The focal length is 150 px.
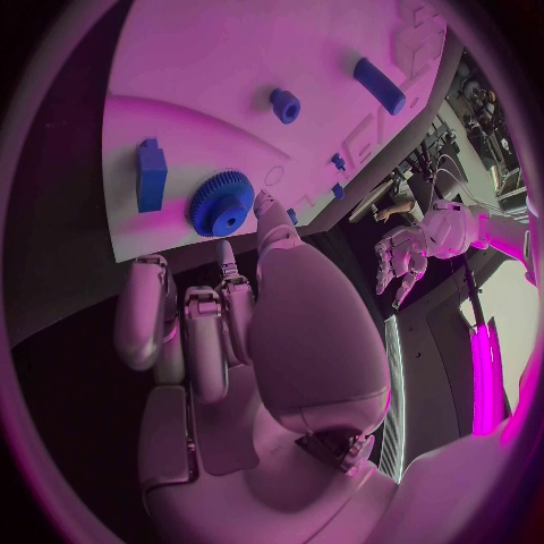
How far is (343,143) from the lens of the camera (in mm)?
162

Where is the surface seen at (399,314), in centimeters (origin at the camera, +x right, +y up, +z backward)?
(213.8, -55.4, -190.0)

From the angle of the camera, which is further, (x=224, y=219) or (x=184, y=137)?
(x=224, y=219)

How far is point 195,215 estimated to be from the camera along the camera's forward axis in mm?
110

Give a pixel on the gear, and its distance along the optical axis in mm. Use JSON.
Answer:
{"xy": [221, 204], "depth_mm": 113}

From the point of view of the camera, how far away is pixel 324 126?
0.111m

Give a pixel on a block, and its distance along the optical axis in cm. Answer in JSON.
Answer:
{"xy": [151, 172], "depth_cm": 5.0}

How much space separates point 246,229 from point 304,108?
0.150 m

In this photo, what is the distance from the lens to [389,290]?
2.051m

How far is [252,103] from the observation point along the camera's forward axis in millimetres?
63

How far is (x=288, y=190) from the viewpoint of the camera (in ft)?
0.639

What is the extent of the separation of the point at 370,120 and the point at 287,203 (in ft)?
0.505

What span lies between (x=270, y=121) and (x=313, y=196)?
0.661ft

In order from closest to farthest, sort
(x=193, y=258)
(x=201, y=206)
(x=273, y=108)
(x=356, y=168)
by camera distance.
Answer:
(x=273, y=108) → (x=201, y=206) → (x=193, y=258) → (x=356, y=168)

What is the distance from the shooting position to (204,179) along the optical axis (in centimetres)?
10.3

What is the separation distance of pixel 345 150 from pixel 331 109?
0.336 ft

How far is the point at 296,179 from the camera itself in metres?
0.181

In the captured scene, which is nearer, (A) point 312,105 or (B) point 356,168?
(A) point 312,105

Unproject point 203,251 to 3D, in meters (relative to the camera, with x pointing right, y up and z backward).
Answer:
(-0.090, 0.023, -0.200)
